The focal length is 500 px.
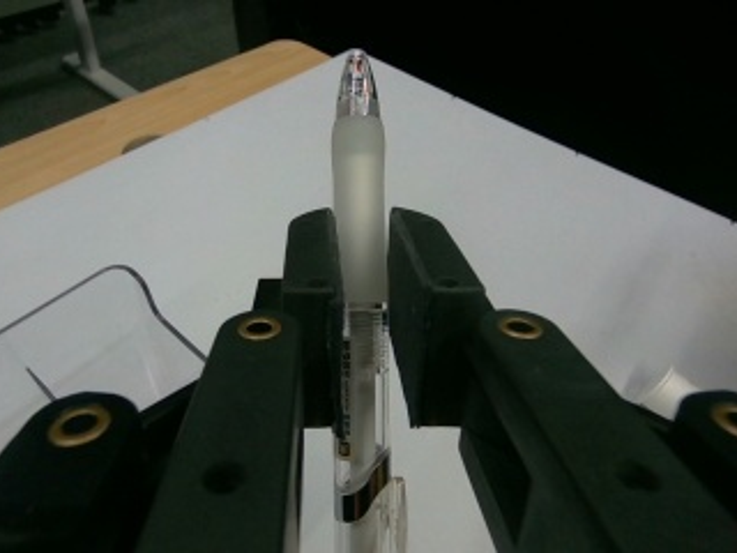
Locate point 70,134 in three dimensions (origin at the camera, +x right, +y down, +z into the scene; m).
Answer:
(-0.256, -0.122, 0.407)

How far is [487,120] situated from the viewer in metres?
0.46

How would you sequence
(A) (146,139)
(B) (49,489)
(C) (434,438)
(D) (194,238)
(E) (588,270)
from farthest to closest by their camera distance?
1. (A) (146,139)
2. (E) (588,270)
3. (D) (194,238)
4. (C) (434,438)
5. (B) (49,489)

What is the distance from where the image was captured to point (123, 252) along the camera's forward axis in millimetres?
307

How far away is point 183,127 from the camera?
0.43 m

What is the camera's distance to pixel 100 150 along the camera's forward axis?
15.66 inches

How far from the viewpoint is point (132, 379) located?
19.5 cm

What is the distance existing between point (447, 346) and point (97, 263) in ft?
0.93

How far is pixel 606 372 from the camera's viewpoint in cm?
29.6

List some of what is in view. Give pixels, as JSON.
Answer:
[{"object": "clear plastic holder", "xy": [12, 372]}, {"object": "frosted clear pen", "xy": [362, 173]}]

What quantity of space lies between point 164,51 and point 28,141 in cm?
173.5

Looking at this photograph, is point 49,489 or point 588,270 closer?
point 49,489

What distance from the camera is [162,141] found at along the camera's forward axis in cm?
38.7

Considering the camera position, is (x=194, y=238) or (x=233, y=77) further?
(x=233, y=77)

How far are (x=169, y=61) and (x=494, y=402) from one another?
6.824ft

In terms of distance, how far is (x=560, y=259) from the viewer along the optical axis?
0.35m

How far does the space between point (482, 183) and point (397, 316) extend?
32.7 cm

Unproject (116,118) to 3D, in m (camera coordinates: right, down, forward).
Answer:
(-0.227, -0.142, 0.431)
